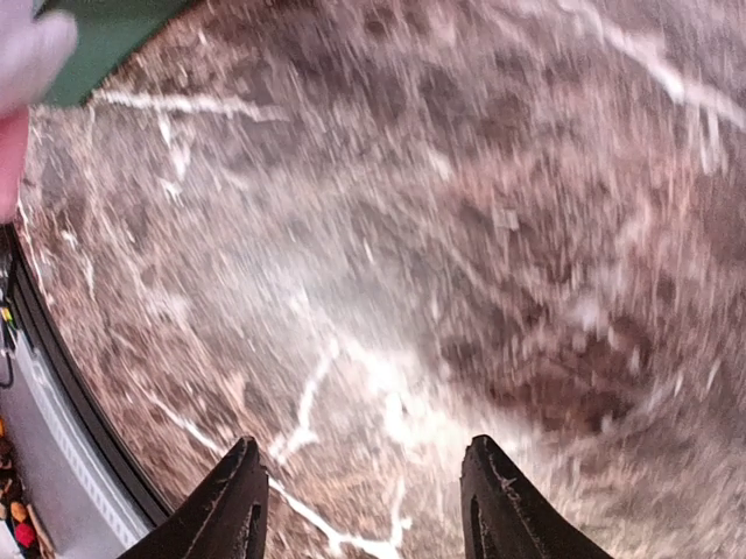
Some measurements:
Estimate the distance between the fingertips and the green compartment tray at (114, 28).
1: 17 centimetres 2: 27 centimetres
2
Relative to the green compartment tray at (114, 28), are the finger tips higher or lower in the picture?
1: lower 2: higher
1
